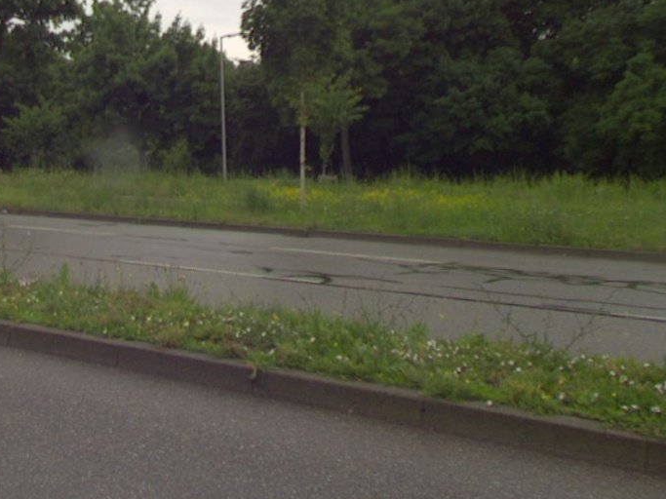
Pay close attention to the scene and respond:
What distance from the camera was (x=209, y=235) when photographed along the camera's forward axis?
60.4 ft

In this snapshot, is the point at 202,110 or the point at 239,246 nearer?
the point at 239,246

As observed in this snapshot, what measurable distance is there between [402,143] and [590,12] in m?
8.60

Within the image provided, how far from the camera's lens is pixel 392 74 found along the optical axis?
4478cm

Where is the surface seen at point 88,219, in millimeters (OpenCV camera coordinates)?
(-5551, -591, 21908)

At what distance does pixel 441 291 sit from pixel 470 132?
33.8 meters

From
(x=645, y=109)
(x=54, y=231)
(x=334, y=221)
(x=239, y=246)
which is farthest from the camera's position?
(x=645, y=109)

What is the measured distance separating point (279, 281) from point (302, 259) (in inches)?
114

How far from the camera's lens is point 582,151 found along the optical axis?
40.0m

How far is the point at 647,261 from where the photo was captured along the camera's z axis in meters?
16.5

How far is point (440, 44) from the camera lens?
131 feet

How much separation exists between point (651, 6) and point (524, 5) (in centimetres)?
463

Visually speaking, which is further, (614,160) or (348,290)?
(614,160)

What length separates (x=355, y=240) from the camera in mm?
18707

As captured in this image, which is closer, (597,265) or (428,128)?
(597,265)

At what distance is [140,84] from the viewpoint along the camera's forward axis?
44.7 metres

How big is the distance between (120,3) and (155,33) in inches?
146

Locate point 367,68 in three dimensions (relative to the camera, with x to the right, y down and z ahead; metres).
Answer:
(1.32, -6.90, 39.10)

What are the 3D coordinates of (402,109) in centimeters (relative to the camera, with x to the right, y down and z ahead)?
(281, -570, 4209)

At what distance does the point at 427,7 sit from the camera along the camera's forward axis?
40.1 metres

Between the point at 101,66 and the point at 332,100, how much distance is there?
19303mm

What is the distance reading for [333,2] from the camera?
20741 millimetres

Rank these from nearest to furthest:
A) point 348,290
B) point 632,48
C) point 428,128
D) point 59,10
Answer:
1. point 348,290
2. point 59,10
3. point 632,48
4. point 428,128
